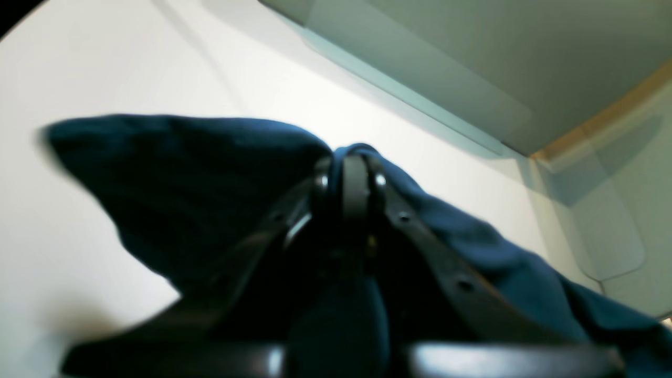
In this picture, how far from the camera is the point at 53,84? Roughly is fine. Roughly 31 cm.
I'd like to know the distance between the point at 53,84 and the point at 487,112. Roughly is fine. Best guess: 76 cm.
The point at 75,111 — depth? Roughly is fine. Its depth is about 30 cm.
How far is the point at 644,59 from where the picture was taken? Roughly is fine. 54 cm from the camera.
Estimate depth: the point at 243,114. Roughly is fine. The depth is 40 cm.
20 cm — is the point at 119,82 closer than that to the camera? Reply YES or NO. NO
